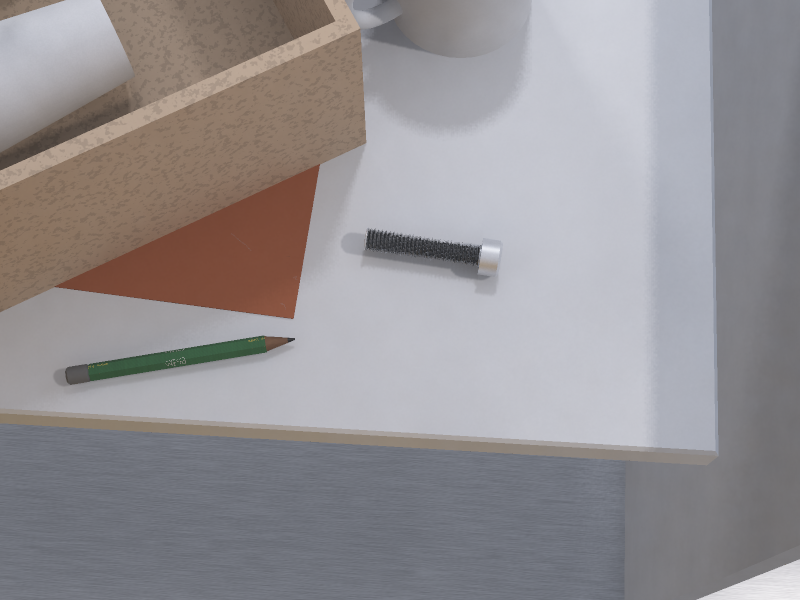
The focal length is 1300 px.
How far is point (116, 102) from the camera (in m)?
0.69
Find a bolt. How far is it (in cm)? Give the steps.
Location: (439, 249)
Opposite edges: (365, 239), (500, 259)
Apparent size = sqrt((500 - 365)^2 + (259 - 239)^2) = 136 px
True size: about 6.8 cm
Depth = focal length * true size / apparent size = 1300 * 6.8 / 136 = 65.0 cm
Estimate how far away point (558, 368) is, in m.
0.65
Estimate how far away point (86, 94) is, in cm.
65.4
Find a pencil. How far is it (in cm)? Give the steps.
Location: (173, 358)
Opposite edges: (66, 376), (294, 338)
Apparent size = sqrt((294 - 66)^2 + (376 - 338)^2) = 231 px
True size: about 11.3 cm
Depth = focal length * true size / apparent size = 1300 * 11.3 / 231 = 63.6 cm
